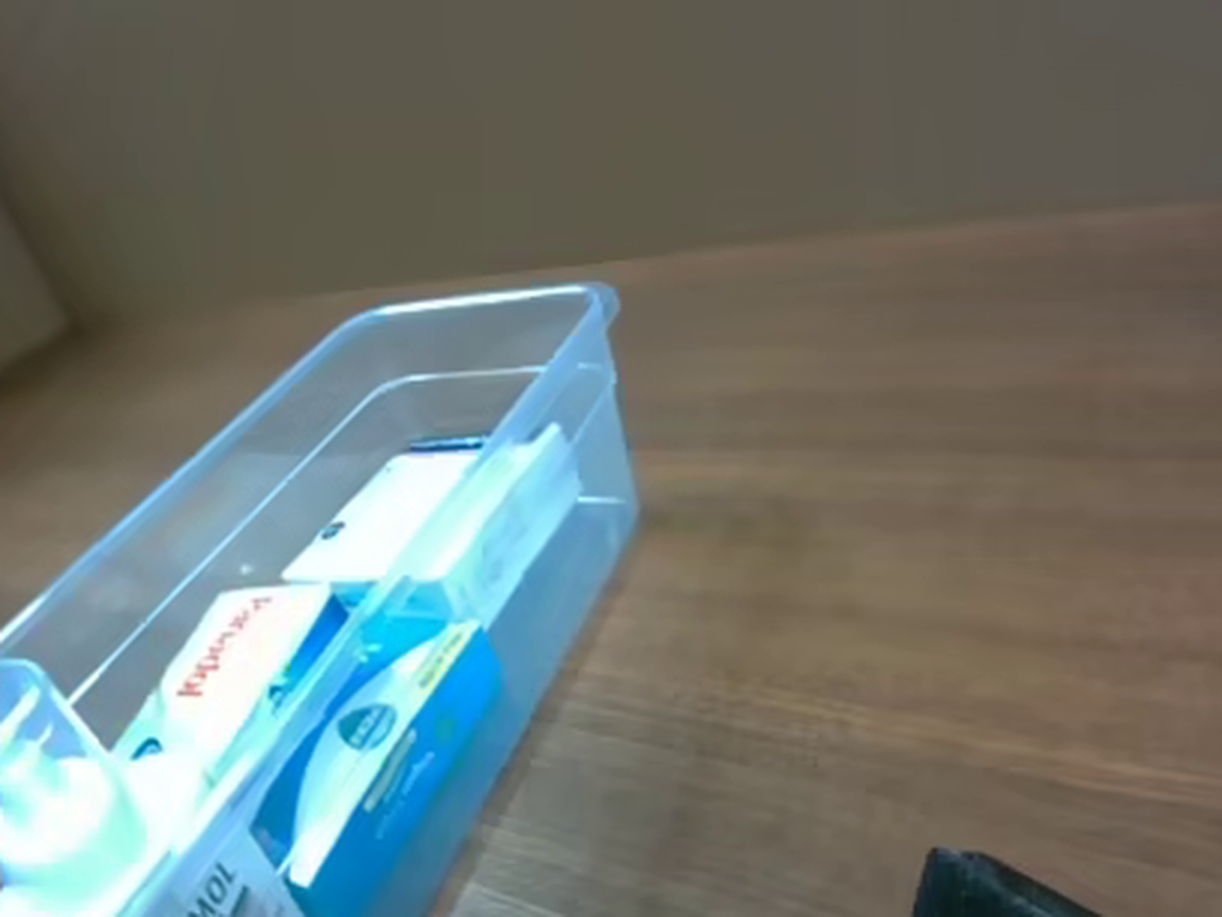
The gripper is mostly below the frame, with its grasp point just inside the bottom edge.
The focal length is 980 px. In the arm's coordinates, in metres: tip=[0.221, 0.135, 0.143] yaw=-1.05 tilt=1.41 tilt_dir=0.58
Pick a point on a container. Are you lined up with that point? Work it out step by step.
Container: pixel (477, 373)
Where the gripper would land if lowered vertically: below the image
Error right in the image ≈ -0.031 m
Error up in the image ≈ 0.327 m
Image right, in the arm's axes = (cos(yaw), sin(yaw)) = (cos(-1.05), sin(-1.05)) = (0.498, -0.867)
Image up, in the arm's axes = (-sin(yaw), cos(yaw)) = (0.867, 0.498)
Move = error right × image right + error up × image up = -0.031 × (0.498, -0.867) + 0.327 × (0.867, 0.498) = (0.268, 0.190) m
Goal = tip + move = (0.221, 0.135) + (0.268, 0.190) = (0.489, 0.325) m
Length of the move = √(0.268² + 0.190²) = 0.329 m
Lined up (within 0.02 m)? 0.329 ≥ 0.02, so no
